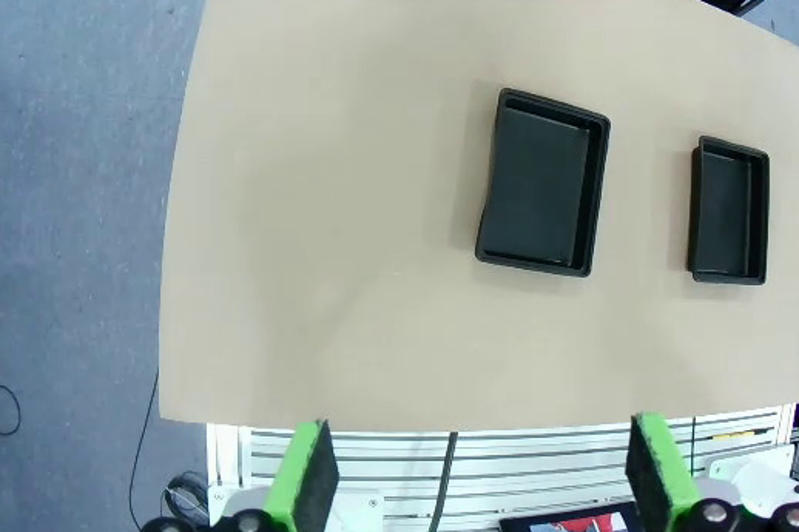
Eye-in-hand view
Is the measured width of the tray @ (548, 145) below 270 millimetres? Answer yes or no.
yes
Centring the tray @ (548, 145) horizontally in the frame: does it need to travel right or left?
left
